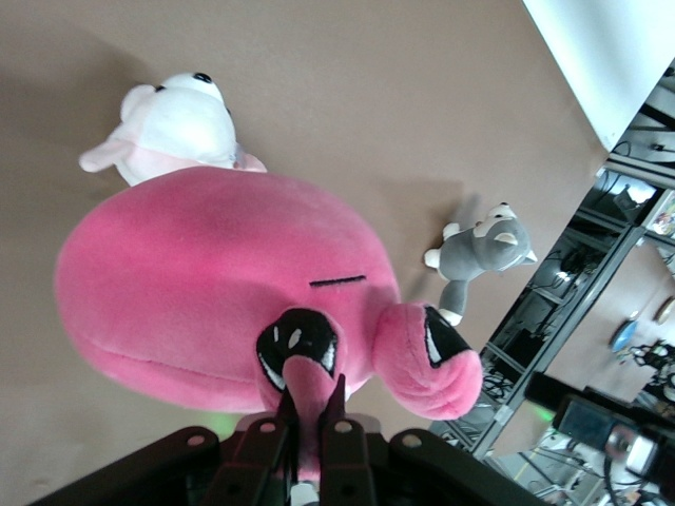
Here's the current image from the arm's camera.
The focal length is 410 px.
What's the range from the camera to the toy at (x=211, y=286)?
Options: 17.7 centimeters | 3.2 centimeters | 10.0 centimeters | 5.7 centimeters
17.7 centimeters
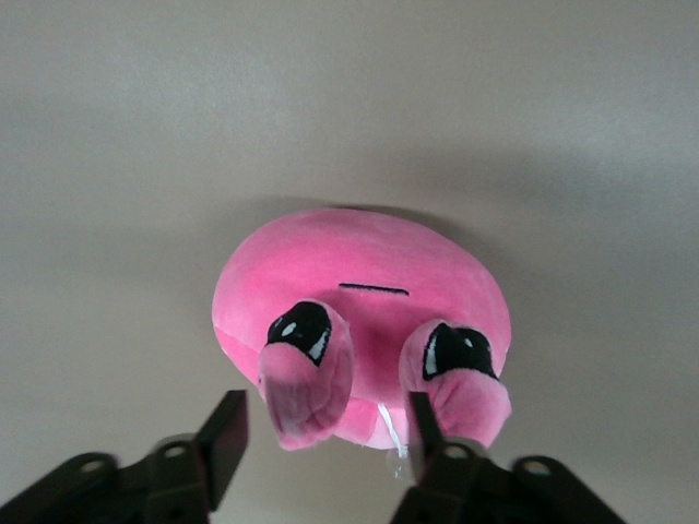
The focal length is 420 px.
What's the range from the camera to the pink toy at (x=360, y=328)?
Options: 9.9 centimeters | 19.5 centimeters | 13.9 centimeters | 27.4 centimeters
19.5 centimeters
